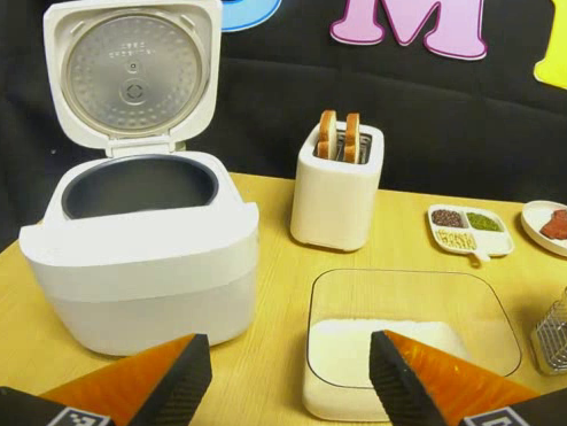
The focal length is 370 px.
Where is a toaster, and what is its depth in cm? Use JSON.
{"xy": [338, 188], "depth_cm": 50.5}
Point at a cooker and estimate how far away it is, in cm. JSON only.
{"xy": [140, 257], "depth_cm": 26.4}
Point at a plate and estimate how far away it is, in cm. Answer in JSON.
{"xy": [536, 216], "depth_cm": 64.5}
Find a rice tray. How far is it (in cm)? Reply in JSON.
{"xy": [348, 363], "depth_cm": 32.8}
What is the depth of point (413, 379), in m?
0.101
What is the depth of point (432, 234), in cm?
61.4
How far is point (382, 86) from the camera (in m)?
0.745
